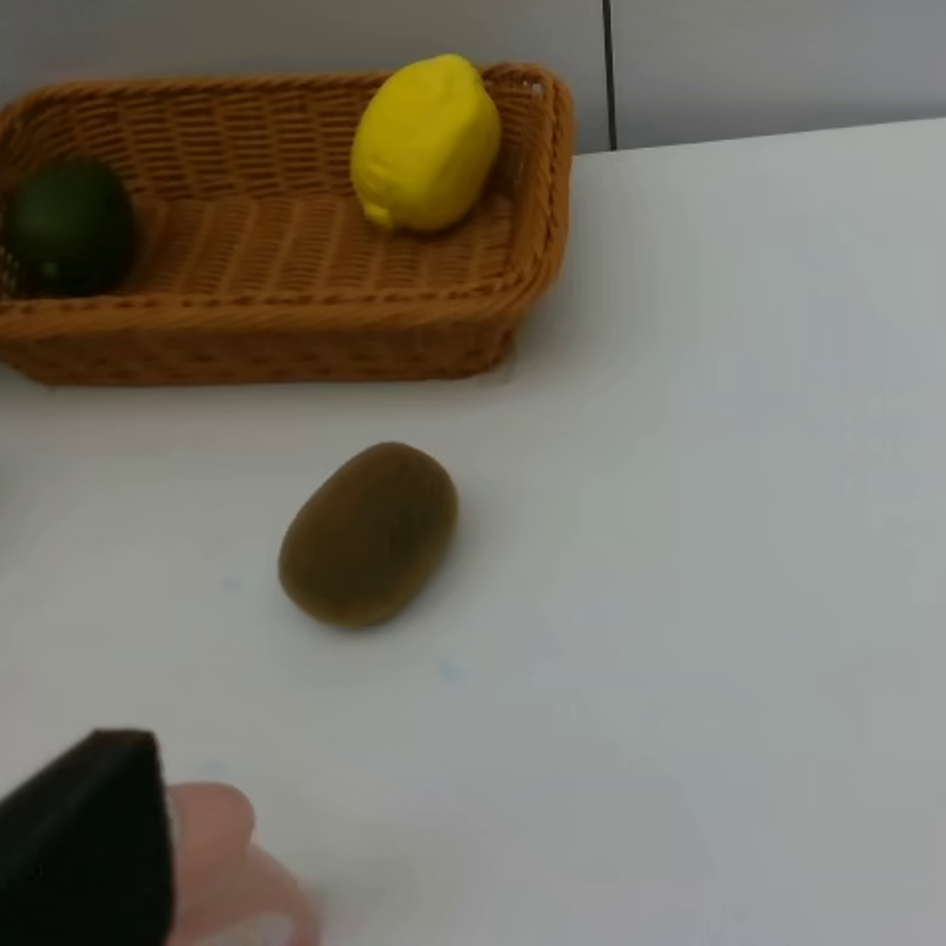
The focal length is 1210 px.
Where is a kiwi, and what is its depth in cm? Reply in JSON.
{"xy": [368, 533], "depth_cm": 45.5}
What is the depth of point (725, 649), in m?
0.446
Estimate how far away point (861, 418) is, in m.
0.520
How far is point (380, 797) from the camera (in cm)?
41.7
